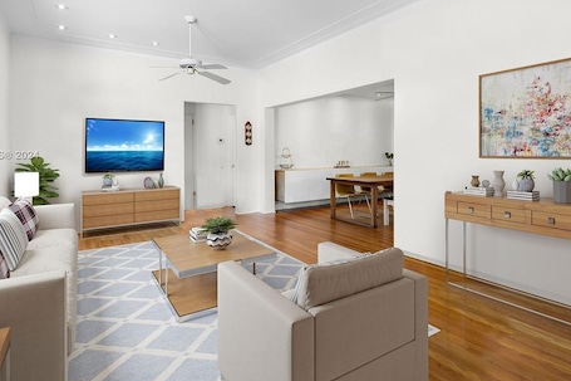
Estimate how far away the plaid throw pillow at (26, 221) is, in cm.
328.5
